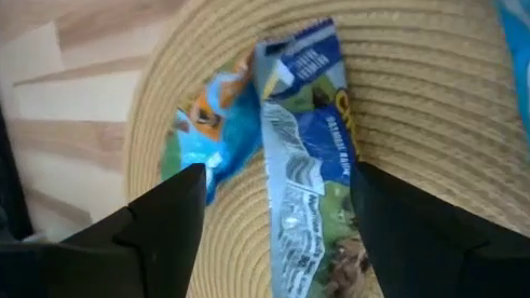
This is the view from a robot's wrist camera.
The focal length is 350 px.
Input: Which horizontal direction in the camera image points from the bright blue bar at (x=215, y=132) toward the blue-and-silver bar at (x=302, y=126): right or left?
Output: Right
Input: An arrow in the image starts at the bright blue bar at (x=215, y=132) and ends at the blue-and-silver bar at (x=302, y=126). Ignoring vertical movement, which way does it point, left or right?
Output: Right
